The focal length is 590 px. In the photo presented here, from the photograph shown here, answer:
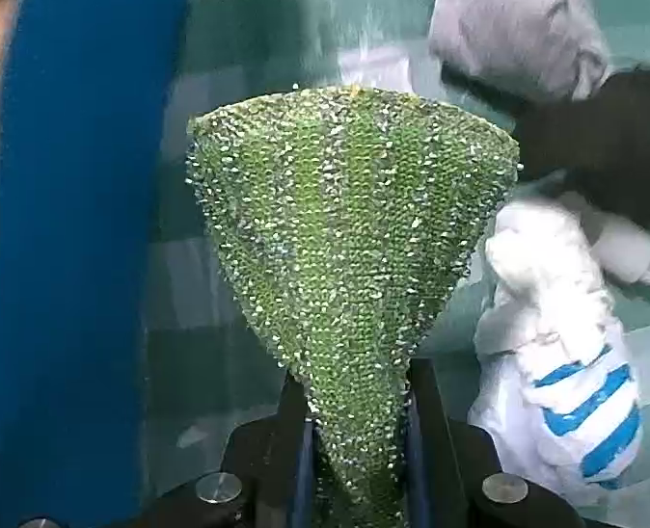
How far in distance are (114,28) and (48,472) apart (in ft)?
0.353

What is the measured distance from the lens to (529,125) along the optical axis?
5.96 inches

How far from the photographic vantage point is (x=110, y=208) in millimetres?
149

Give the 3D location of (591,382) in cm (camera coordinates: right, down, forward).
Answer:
(7.3, 3.4, 15.0)

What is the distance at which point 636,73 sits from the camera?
0.179 m

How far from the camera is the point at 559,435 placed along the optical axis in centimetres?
15.0

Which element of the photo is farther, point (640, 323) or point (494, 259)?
point (640, 323)

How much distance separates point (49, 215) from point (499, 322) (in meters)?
0.129

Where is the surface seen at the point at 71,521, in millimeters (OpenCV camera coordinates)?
(-61, 63, 123)

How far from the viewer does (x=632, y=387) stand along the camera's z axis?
152 millimetres

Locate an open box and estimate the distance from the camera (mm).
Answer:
[88,111], 126 mm

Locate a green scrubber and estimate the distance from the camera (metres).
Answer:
[353,248], 0.092 metres

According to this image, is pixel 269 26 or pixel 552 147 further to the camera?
pixel 269 26

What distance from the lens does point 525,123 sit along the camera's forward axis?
6.01 inches

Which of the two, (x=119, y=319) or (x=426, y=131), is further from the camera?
(x=119, y=319)

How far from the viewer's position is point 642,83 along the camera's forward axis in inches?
6.80

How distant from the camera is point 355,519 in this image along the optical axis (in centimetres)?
10.1

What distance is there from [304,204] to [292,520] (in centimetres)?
4.8

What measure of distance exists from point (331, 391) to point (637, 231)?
141mm
